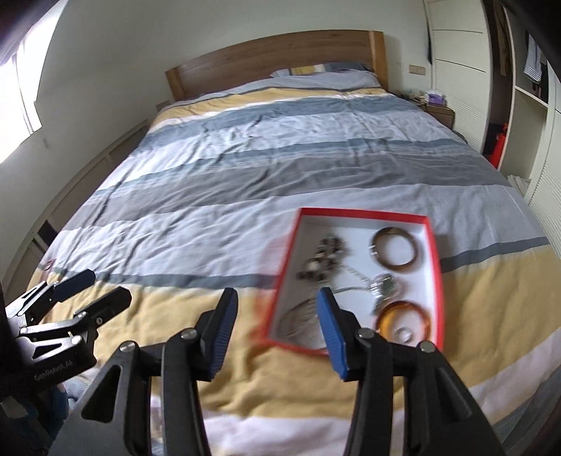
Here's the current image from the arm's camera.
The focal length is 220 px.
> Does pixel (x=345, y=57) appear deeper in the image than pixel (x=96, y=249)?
yes
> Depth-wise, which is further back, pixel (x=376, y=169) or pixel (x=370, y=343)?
pixel (x=376, y=169)
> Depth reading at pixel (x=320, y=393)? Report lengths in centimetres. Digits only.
18.3
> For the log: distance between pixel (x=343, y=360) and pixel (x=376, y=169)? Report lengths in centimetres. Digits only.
45.5
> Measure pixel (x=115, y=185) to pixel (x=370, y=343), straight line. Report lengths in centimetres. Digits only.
100.1
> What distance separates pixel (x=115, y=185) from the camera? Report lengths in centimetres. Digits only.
71.0
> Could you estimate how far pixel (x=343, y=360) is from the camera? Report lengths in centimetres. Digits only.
6.8
